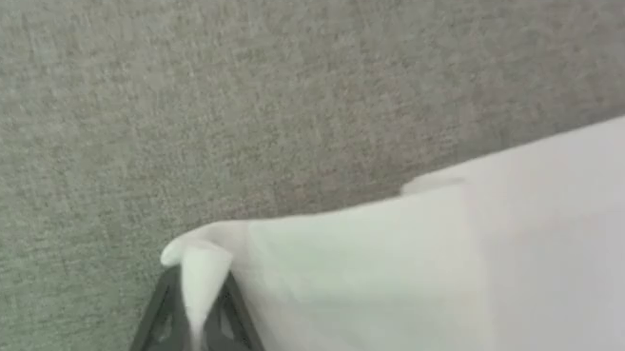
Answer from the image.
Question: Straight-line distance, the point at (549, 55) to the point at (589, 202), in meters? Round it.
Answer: 0.03 meters.

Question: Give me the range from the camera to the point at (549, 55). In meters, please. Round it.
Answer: 0.12 meters.

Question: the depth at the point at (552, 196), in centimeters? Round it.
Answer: 11 centimeters.

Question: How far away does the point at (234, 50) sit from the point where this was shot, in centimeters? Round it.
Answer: 10 centimeters.

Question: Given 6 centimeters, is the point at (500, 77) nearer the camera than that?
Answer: No.

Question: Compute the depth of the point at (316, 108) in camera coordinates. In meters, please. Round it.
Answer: 0.11 meters.

